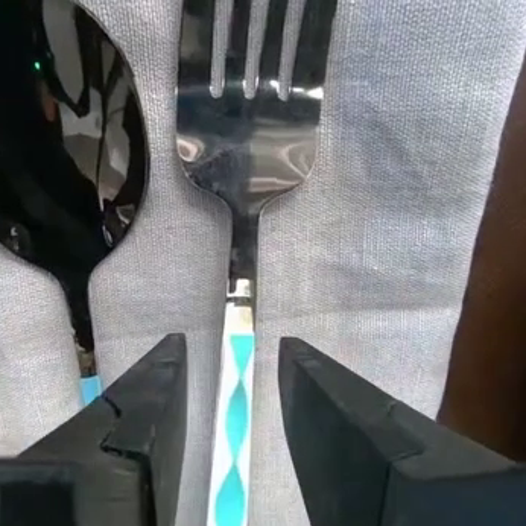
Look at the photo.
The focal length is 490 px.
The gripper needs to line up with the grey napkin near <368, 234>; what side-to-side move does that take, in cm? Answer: Looks like 3 cm right.
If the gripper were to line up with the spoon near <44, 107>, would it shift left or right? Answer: Looks like left.
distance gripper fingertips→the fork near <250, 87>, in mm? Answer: Around 57 mm to the fork near <250, 87>.
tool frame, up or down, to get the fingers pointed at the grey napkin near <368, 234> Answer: Move up.
